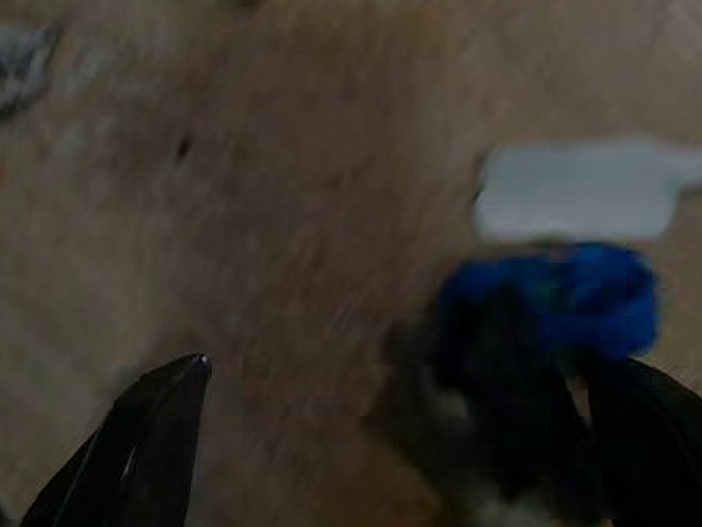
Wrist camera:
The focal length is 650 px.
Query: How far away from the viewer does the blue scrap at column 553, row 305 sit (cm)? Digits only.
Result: 10.8
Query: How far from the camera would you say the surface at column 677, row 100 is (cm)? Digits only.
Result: 12.8
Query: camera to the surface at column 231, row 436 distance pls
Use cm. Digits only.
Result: 12.3
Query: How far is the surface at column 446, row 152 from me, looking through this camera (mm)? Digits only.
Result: 128
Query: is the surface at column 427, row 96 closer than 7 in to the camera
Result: Yes
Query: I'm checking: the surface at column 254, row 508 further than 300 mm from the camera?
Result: No
